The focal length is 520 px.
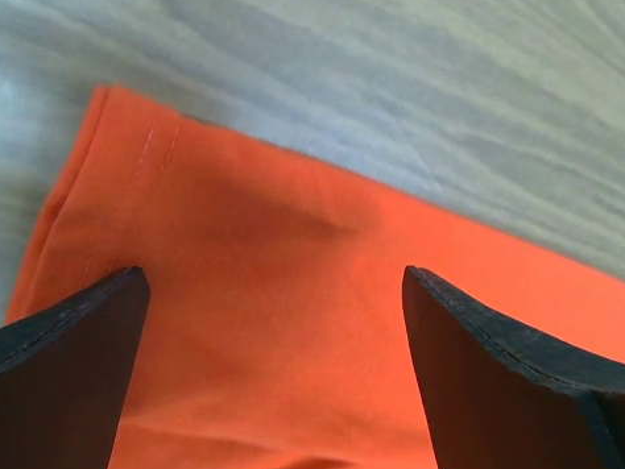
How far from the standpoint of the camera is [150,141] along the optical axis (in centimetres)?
14.0

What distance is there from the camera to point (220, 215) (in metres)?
0.154

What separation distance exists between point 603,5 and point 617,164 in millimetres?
63

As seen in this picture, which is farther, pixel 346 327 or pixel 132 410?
pixel 346 327

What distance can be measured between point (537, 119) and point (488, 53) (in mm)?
34

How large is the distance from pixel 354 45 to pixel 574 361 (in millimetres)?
114

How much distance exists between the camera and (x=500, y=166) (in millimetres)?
192

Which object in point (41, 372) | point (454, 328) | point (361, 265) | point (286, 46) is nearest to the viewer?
point (41, 372)

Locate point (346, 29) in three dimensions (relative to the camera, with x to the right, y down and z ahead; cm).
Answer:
(1.0, -6.3, 15.7)

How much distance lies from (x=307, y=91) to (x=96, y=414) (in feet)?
0.346

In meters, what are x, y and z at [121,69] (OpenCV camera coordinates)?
(-0.052, -0.045, 0.136)

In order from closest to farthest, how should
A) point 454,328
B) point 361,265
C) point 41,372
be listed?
point 41,372
point 454,328
point 361,265

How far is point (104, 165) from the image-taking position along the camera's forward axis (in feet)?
0.451

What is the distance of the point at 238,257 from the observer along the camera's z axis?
0.525 feet

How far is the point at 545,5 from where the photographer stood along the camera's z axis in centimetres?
18.2

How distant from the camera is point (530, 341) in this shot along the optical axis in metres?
0.091

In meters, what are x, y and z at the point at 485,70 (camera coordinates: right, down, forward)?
(0.060, -0.057, 0.179)

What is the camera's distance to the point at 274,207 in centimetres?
15.9

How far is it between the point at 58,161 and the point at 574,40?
0.181 metres

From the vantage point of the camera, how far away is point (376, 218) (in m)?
0.175

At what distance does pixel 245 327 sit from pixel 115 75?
3.34 inches

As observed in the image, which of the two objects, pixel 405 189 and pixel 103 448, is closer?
pixel 103 448
